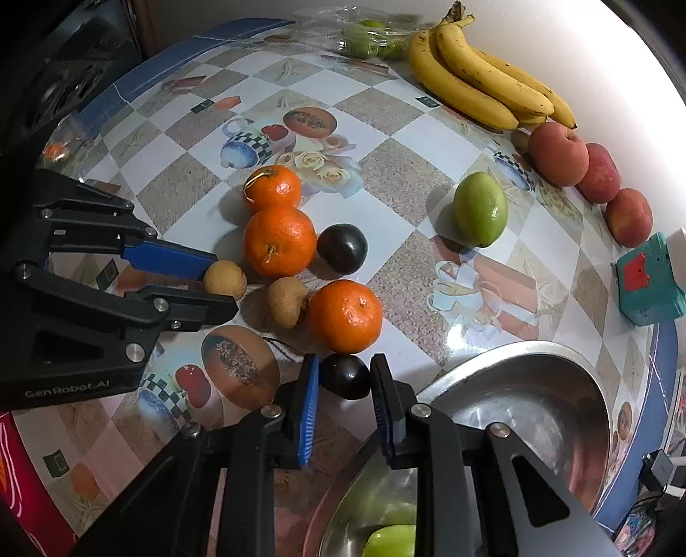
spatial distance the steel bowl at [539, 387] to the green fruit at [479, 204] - 128 mm.
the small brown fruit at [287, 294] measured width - 19 mm.
